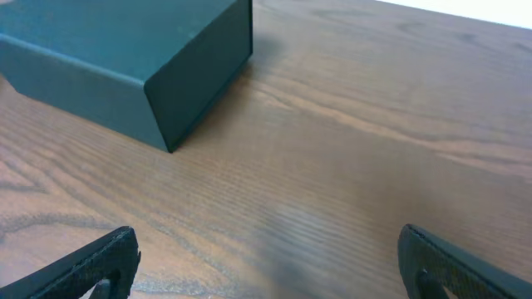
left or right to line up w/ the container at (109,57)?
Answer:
left
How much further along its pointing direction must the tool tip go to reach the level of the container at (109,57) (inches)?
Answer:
5.7
